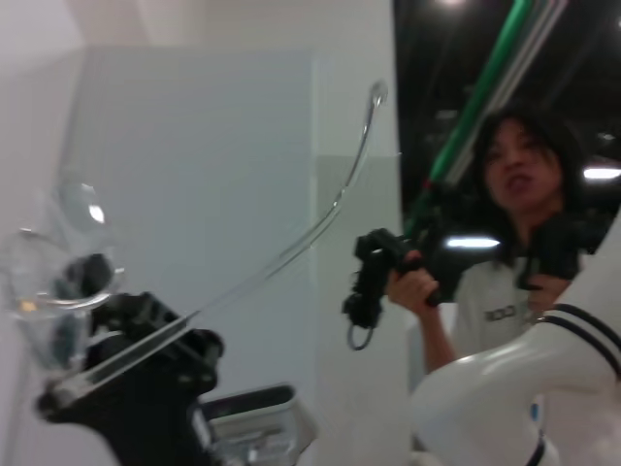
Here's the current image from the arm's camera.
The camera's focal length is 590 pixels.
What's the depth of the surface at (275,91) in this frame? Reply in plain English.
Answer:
I'd say 1.0 meters.
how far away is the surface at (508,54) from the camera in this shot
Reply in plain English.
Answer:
I'd say 4.0 meters.
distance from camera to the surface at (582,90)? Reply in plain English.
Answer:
5.0 meters, roughly.
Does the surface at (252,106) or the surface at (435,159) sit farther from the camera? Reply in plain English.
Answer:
Farther: the surface at (435,159)
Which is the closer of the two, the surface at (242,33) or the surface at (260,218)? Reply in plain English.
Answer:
The surface at (260,218) is closest.
